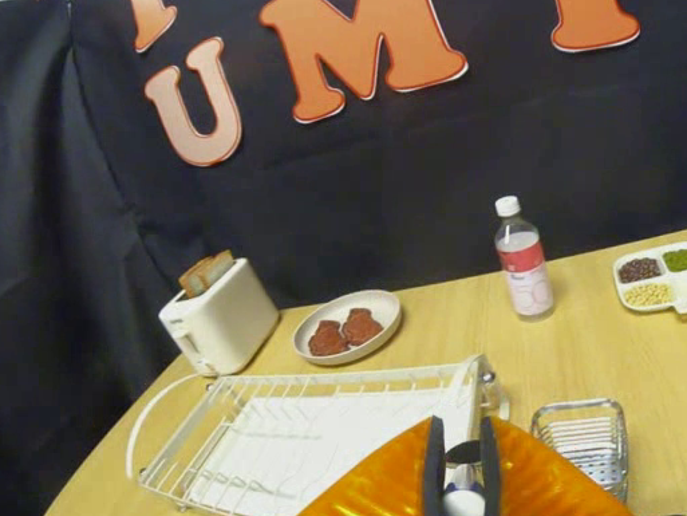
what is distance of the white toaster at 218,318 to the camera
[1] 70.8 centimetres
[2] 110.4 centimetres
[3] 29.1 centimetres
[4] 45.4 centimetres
1
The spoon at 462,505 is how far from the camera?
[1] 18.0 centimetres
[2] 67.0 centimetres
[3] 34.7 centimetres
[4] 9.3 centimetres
4
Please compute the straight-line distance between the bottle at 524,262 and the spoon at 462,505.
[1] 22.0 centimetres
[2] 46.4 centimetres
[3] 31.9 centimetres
2
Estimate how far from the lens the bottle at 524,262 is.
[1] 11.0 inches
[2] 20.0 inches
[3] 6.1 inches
2
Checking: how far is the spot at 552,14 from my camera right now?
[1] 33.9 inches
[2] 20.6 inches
2
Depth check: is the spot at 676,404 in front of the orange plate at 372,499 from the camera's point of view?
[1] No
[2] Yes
1
